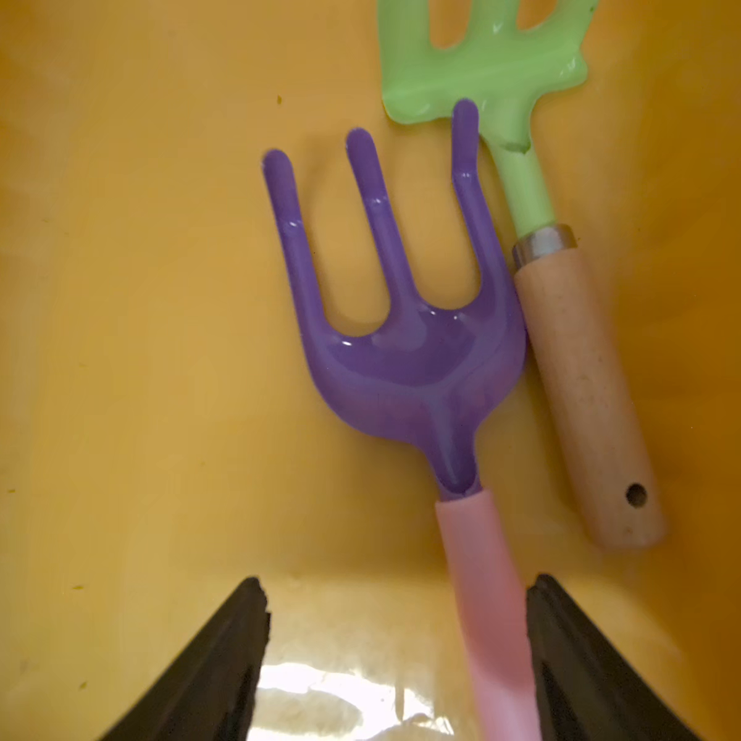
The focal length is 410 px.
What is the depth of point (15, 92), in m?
0.139
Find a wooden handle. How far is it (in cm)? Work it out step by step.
Position in the image: (604, 449)
Edge pixels: (549, 401), (624, 378)
Size in pixels = √((624 − 549)² + (401 − 378)²) = 78 px
Actual size ≈ 2.2 cm
Distance from the camera = focal length × actual size / size in pixels = 410 × 2.2 / 78 = 11.6 cm
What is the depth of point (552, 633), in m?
0.078
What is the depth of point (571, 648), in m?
0.069
